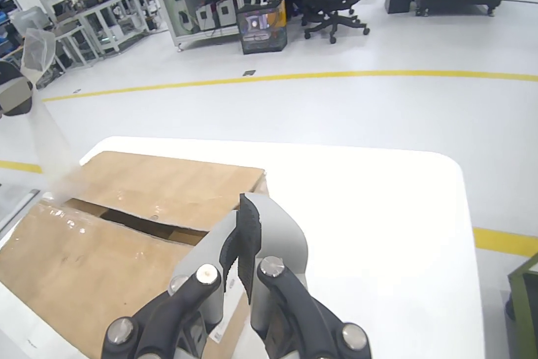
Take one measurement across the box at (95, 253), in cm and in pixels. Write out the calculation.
True span ≈ 23.7 cm
Edges: (36, 313), (187, 160)
Apparent span = √((187 - 36)² + (313 - 160)²) = 215 px
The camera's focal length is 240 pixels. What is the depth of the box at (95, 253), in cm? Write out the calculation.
Distance = focal length · true span / apparent span = 240 · 23.7 / 215 = 26.5 cm
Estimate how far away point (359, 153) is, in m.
0.481
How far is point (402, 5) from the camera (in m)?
2.414
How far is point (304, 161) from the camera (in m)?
0.506
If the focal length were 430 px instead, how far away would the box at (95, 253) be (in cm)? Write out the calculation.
Distance = focal length · true span / apparent span = 430 · 23.7 / 215 = 47.4 cm
